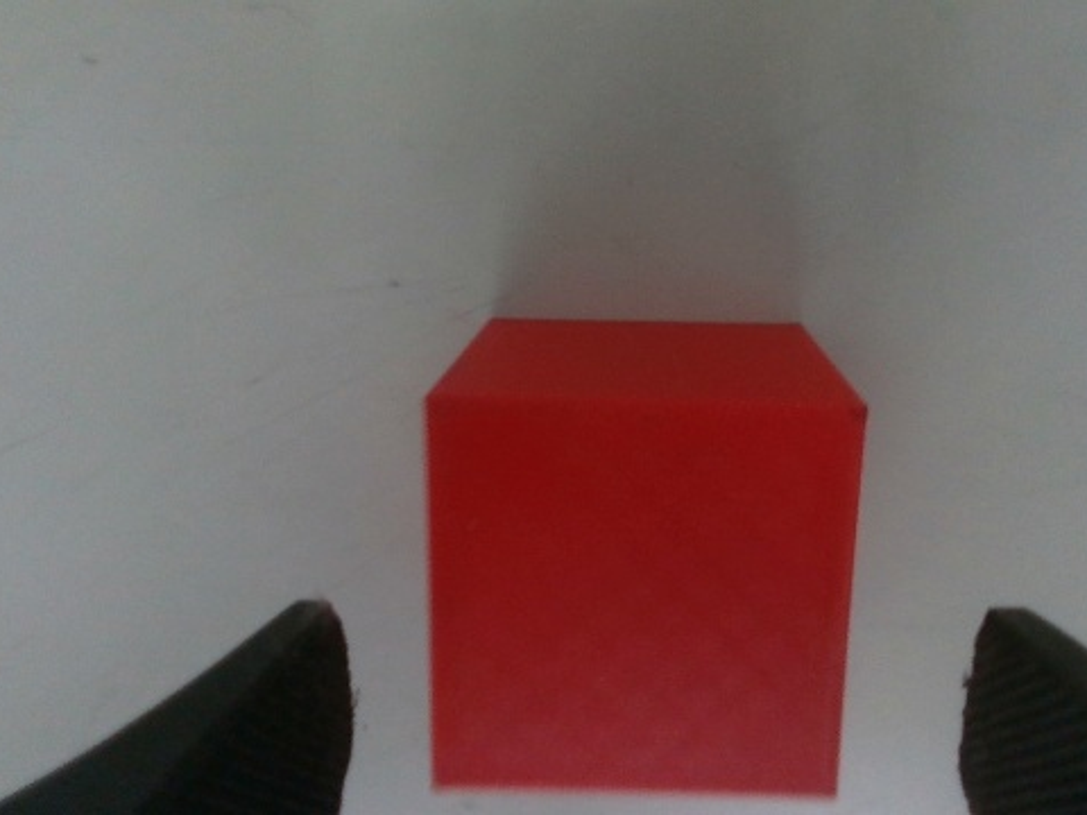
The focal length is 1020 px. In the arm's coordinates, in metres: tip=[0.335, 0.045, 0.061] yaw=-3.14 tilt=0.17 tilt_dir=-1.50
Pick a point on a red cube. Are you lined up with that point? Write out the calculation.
Red cube: pixel (646, 555)
Where the gripper would land: (648, 688)
Offset right in the image ≈ -0.001 m
Offset up in the image ≈ 0.018 m
Image right, in the arm's axes = (cos(yaw), sin(yaw)) = (cos(-3.14), sin(-3.14)) = (-1.000, -0.002)
Image up, in the arm's axes = (-sin(yaw), cos(yaw)) = (0.002, -1.000)
Move = offset right × image right + offset up × image up = -0.001 × (-1.000, -0.002) + 0.018 × (0.002, -1.000) = (0.001, -0.018) m
New position = tip + move = (0.335, 0.045) + (0.001, -0.018) = (0.336, 0.027) m
Distance to move = √(0.001² + (-0.018)²) = 0.018 m
Lined up (within 0.02 m)? 0.018 < 0.02, so yes
